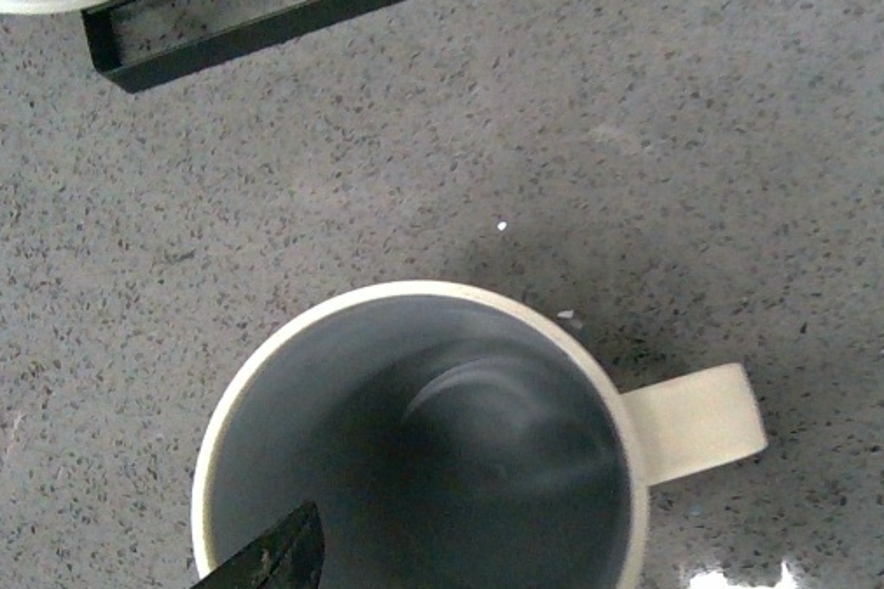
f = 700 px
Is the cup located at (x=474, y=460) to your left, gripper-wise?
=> Yes.
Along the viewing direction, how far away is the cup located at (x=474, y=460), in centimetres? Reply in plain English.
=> That's 21.6 centimetres.
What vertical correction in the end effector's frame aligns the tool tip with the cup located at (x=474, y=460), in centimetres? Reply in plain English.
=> The gripper should go 6.5 centimetres down.
